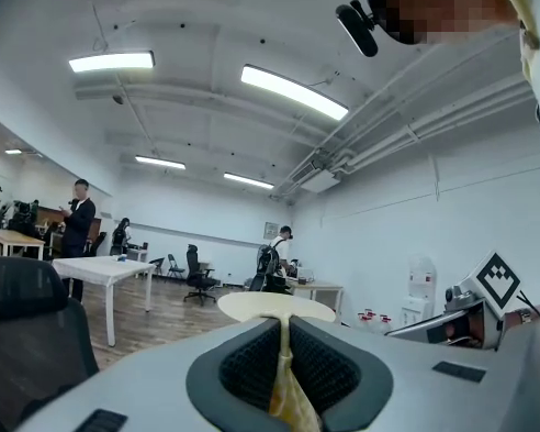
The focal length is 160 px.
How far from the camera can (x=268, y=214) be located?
6438 millimetres

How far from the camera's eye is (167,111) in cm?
312.8

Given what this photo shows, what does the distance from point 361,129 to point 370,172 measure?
93.5 centimetres

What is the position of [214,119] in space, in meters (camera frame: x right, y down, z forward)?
(-1.223, -2.135, 3.358)

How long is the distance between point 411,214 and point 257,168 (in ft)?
13.759

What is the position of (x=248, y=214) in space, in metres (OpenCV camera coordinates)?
(-0.801, -0.049, 6.183)

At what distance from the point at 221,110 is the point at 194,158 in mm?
2380

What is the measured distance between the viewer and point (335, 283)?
3338mm

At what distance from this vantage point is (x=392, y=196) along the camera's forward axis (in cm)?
245.9

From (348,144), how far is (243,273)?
203.44 inches

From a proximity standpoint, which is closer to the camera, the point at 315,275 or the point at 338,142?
the point at 338,142

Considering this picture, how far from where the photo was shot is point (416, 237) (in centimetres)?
187.8

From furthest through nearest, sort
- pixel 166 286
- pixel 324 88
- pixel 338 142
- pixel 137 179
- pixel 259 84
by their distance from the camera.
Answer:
1. pixel 137 179
2. pixel 166 286
3. pixel 338 142
4. pixel 324 88
5. pixel 259 84

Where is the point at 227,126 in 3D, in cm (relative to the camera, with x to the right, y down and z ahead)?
(-97.1, -204.0, 356.9)

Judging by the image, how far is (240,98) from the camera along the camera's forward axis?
2.848 metres

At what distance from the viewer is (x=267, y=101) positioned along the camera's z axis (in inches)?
112.49

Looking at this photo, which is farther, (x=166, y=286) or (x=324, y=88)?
(x=166, y=286)

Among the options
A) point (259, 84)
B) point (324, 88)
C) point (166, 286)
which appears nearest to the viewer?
point (259, 84)

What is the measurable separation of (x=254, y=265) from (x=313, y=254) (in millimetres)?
2464

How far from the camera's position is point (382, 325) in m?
1.742

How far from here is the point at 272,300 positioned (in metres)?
1.571

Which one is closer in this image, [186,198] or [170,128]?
[170,128]

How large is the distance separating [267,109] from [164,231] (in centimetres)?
492.4
